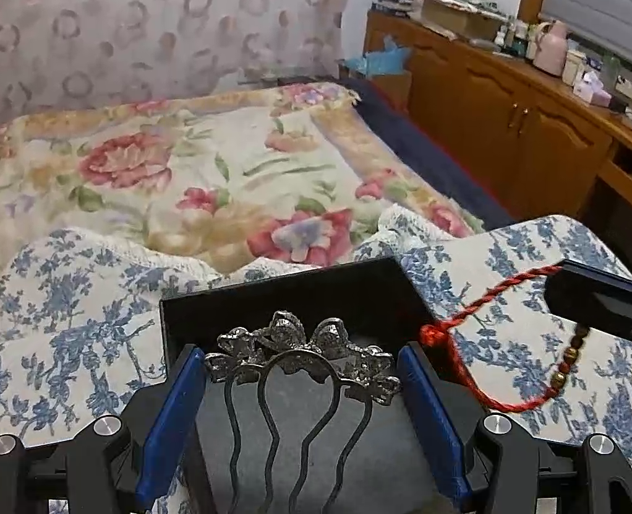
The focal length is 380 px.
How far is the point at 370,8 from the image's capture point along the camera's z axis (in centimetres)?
187.2

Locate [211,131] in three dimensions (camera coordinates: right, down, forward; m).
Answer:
(-0.296, -0.358, 1.020)

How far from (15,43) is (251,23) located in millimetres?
1212

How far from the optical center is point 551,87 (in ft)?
3.65

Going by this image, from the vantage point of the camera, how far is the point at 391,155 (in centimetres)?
100.8

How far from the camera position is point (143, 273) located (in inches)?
22.91

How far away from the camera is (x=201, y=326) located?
18.4 centimetres

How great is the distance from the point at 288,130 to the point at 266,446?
3.262 feet

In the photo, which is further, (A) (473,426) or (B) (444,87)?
(B) (444,87)

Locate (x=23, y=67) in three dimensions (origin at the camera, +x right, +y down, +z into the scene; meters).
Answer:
(-1.396, -0.913, 1.253)

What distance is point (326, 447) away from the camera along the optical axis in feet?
0.58

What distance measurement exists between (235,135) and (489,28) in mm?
1291

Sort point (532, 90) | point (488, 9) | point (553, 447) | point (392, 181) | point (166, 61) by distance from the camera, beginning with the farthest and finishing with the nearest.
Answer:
1. point (166, 61)
2. point (488, 9)
3. point (532, 90)
4. point (392, 181)
5. point (553, 447)

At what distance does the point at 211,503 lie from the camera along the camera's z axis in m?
0.15

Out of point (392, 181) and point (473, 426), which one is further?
point (392, 181)

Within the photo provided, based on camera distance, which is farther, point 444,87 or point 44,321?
point 444,87

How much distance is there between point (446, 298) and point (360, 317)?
0.276 feet

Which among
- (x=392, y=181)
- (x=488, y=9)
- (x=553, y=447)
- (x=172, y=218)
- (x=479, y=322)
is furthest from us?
(x=488, y=9)

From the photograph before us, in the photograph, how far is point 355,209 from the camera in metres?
0.76

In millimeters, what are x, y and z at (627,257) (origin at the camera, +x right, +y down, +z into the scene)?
(1149, 6, 1051)

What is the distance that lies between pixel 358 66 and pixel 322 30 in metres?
0.36

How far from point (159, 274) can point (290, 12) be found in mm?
1722

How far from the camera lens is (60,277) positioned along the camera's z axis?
49.6 centimetres
